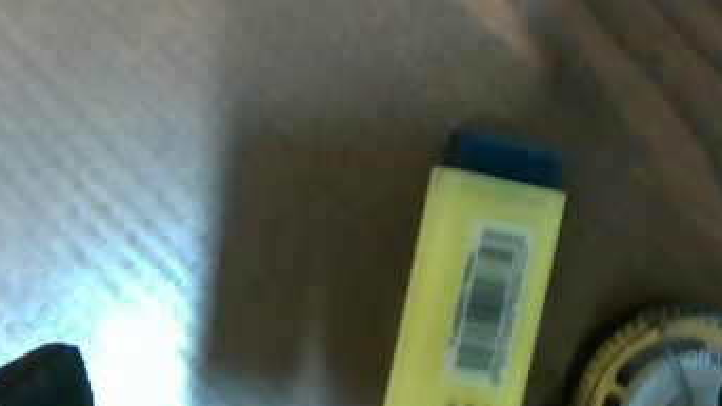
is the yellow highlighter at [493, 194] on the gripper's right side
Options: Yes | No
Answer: Yes
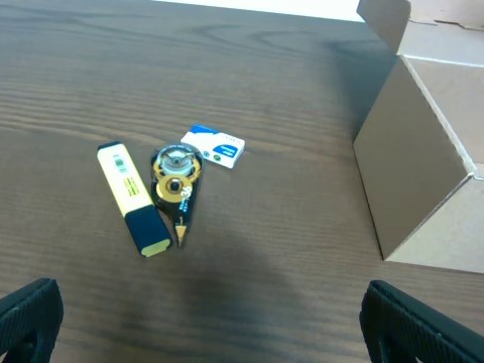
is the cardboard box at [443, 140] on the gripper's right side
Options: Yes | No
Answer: Yes
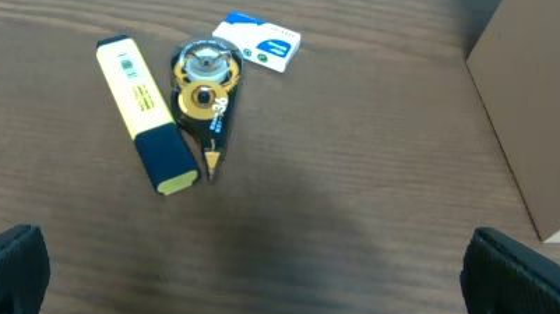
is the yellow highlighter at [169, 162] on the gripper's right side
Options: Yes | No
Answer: No
